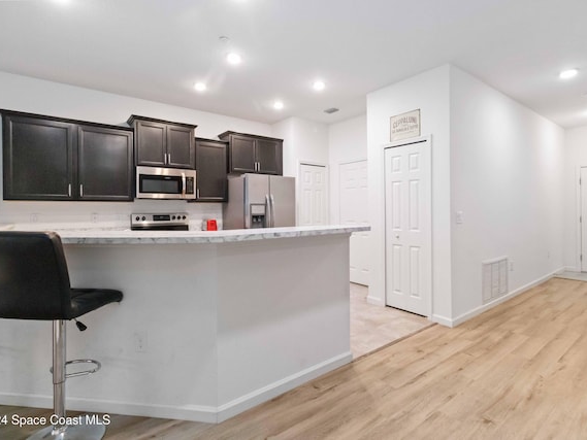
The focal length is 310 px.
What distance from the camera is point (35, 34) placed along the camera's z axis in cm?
272

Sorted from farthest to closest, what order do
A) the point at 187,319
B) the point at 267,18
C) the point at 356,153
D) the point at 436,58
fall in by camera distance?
the point at 356,153
the point at 436,58
the point at 267,18
the point at 187,319

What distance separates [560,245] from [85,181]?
25.6 ft

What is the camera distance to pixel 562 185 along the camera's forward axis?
226 inches

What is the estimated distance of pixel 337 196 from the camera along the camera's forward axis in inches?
217

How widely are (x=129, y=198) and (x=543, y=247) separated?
6.39 meters

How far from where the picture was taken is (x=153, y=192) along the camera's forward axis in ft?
13.1

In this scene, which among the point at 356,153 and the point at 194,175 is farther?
the point at 356,153

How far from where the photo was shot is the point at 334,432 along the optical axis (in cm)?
173

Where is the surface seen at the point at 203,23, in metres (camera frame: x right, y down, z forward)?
(-0.74, -1.63, 2.56)

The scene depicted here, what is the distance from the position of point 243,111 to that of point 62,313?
13.4 feet

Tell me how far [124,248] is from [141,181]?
7.74 feet

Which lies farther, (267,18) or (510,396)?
(267,18)

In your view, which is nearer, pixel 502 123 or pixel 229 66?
pixel 229 66

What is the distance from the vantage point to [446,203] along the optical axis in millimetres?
3297

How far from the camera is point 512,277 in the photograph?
423 cm

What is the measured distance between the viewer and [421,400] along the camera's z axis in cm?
201

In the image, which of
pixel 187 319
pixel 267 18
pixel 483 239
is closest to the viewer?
pixel 187 319

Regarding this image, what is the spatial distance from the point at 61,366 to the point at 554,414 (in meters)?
2.82

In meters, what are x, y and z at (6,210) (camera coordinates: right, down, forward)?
(-3.15, -0.10, 3.44)

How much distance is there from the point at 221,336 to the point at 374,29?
274 centimetres

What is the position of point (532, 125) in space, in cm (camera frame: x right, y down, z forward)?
(379, -150, 477)

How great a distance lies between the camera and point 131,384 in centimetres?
190
